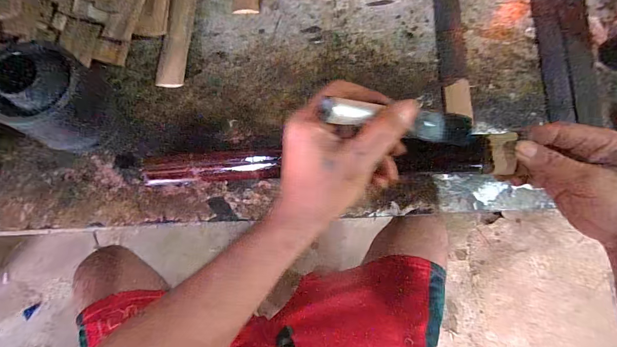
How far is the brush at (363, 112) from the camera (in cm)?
24.8
